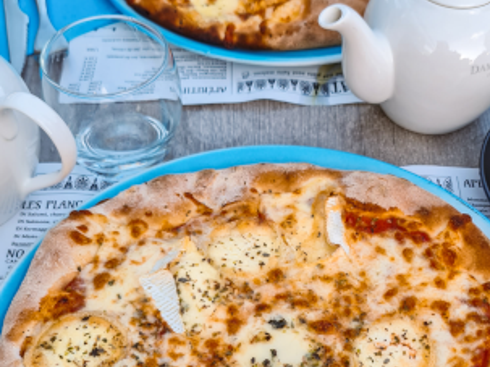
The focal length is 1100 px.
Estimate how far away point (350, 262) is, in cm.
70.4
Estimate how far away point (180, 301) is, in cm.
68.0
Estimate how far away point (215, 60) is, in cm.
85.8
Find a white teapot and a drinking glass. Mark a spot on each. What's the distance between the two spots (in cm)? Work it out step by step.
White teapot: at (442, 34), depth ≈ 73.8 cm
Drinking glass: at (114, 91), depth ≈ 80.3 cm
Gap in the image plane ≈ 23.5 cm
Depth gap = 80.3 − 73.8 = 6.5 cm
Straight-line distance = √(gap in the image plane² + depth gap²) = √(23.5² + 6.5²) = 24.4 cm
